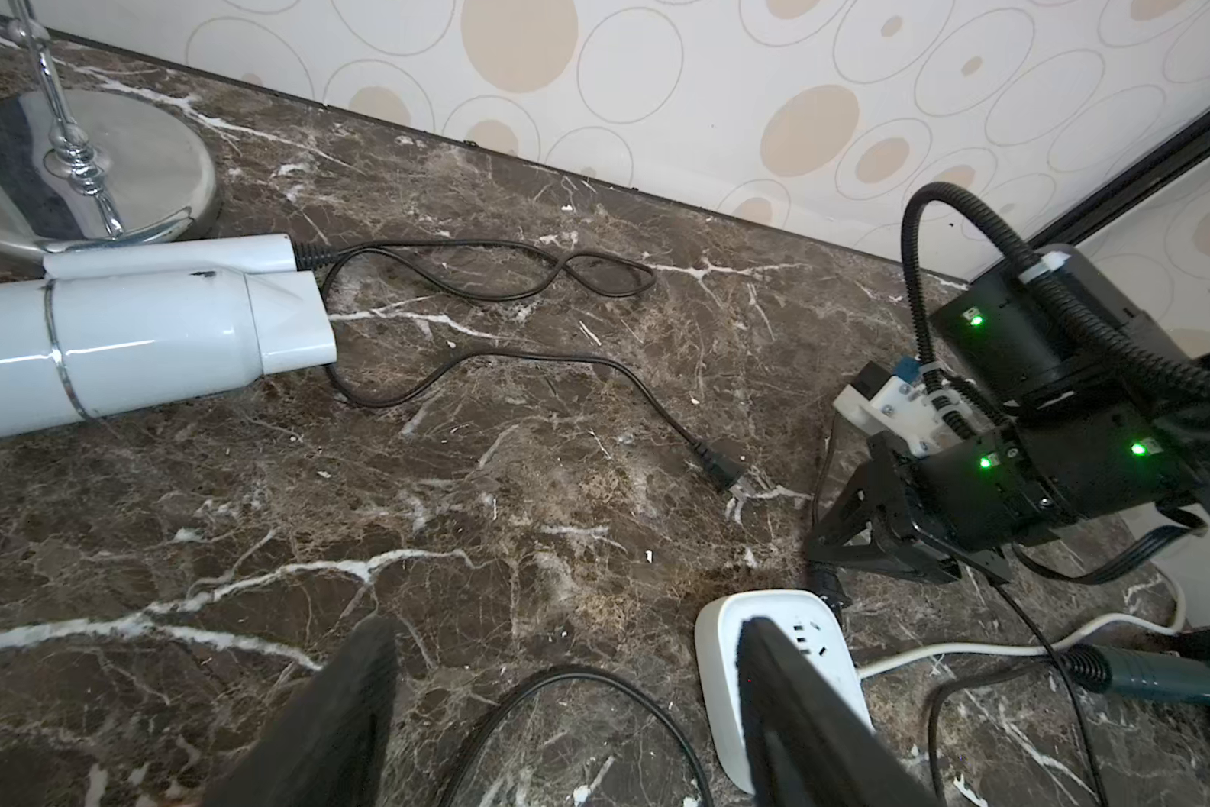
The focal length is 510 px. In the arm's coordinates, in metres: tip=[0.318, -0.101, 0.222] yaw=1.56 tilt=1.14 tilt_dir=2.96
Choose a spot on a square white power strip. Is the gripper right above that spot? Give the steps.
Square white power strip: at (795, 611)
Where the gripper would land: (417, 724)
Offset right in the picture ≈ 0.224 m
Offset up in the picture ≈ 0.058 m
Picture right, in the arm's axes = (cos(yaw), sin(yaw)) = (cos(1.56), sin(1.56)) = (0.011, 1.000)
Picture up, in the arm's axes = (-sin(yaw), cos(yaw)) = (-1.000, 0.011)
Move = offset right × picture right + offset up × picture up = 0.224 × (0.011, 1.000) + 0.058 × (-1.000, 0.011) = (-0.056, 0.225) m
Goal = tip + move = (0.318, -0.101) + (-0.056, 0.225) = (0.262, 0.124) m
Length of the move = √((-0.056)² + 0.225²) = 0.232 m
Lined up (within 0.02 m)? 0.232 ≥ 0.02, so no
